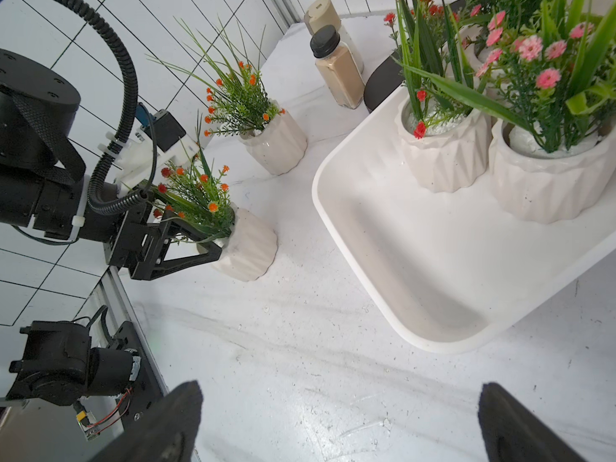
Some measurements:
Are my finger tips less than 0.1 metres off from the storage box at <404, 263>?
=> no
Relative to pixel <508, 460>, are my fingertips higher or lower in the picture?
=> higher
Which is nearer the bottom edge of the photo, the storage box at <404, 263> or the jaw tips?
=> the jaw tips
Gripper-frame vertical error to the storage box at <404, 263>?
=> down: 0.081 metres
